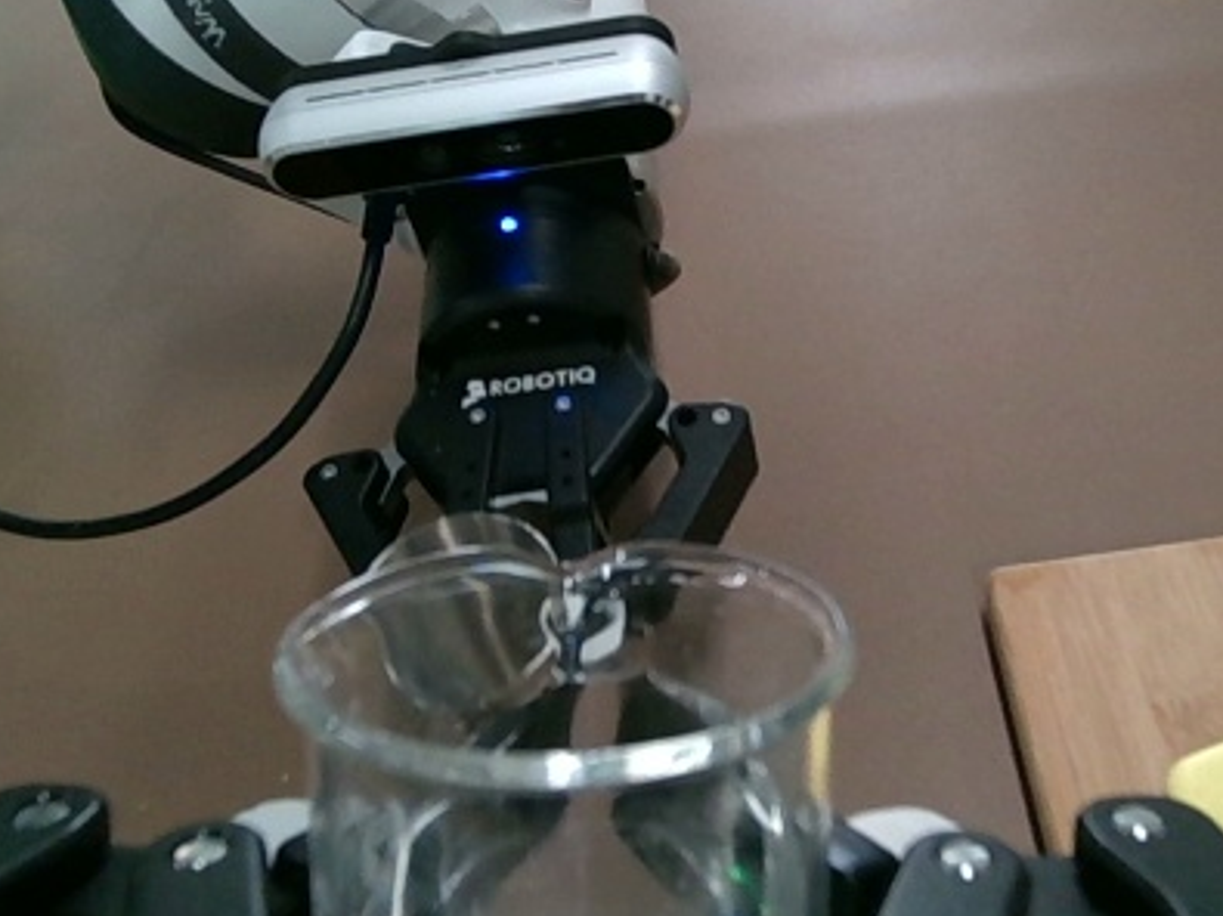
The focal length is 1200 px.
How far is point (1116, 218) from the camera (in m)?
0.509
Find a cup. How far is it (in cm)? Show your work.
Position in the image: (565, 843)
Edges: (314, 792), (828, 792)
Span in the image = 828 - 314 = 514 px
True span ≈ 5.0 cm
Depth = focal length · true span / span in the image = 1200 · 5.0 / 514 = 11.7 cm
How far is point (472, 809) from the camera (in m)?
0.108
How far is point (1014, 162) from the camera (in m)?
0.548
